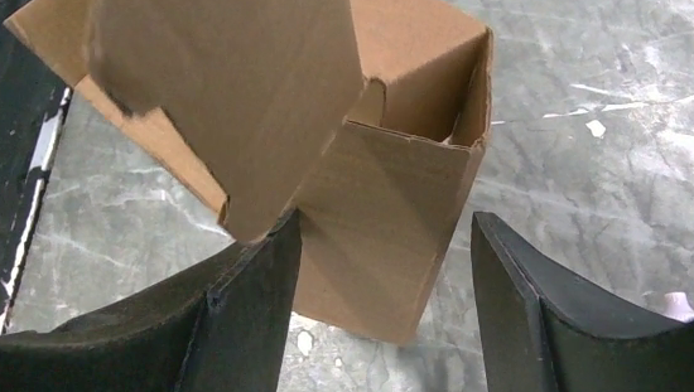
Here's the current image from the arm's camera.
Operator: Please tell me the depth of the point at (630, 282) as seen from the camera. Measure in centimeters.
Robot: Approximately 18.6 cm.
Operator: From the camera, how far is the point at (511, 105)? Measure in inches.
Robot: Approximately 8.9 in.
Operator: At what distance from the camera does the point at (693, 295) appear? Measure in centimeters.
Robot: Approximately 17.9 cm.
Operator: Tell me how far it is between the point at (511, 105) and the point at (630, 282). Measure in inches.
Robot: Approximately 3.4 in.
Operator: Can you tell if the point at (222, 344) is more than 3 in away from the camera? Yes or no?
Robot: Yes.
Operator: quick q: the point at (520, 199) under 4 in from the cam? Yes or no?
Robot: No.
